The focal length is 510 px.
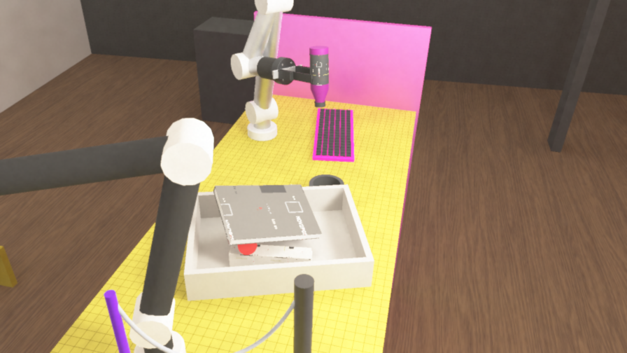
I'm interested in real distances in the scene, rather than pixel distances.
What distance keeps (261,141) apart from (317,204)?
0.429 meters

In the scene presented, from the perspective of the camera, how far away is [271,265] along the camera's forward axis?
108.6 cm

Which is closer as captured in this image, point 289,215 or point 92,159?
point 92,159

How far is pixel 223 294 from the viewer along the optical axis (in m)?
1.099

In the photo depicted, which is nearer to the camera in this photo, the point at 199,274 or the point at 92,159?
the point at 92,159

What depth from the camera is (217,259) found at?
3.946 ft

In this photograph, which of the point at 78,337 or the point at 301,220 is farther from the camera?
the point at 301,220

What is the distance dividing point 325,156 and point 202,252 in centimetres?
54.0

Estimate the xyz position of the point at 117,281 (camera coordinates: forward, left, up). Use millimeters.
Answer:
(1137, 434, -233)

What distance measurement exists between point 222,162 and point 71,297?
1.242 m

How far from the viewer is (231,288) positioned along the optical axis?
3.587 ft

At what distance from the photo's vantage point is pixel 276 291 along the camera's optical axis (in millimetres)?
1114

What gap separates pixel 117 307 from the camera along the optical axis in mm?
633

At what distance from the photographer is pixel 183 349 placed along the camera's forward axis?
952 mm

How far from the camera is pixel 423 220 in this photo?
2.872 metres

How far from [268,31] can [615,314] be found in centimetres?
200.6

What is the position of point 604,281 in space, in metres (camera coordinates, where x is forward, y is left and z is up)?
(2.497, -1.415, -0.508)
